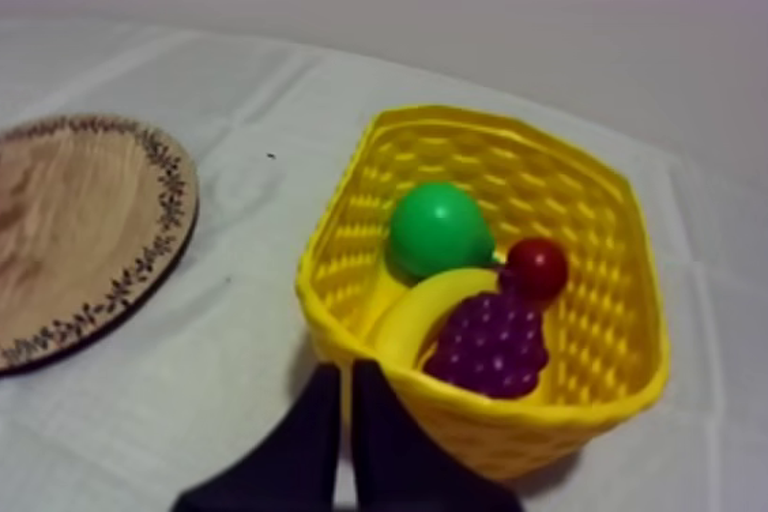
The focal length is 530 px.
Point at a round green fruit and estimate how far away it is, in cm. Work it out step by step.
Position in the image: (439, 229)
Edges: (388, 239), (483, 219)
Size in the image = √((483 - 388)² + (239 - 219)²) = 97 px
Physical size ≈ 6.6 cm
Depth = focal length × physical size / size in the image = 530 × 6.6 / 97 = 36.1 cm
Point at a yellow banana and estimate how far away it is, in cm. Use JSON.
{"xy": [420, 312], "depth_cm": 31.4}
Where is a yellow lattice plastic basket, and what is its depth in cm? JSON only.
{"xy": [602, 232], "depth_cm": 34.0}
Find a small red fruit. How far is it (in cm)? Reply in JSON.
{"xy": [537, 268], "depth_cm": 35.2}
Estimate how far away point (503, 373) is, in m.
0.280
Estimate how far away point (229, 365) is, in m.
0.308
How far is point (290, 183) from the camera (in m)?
0.440
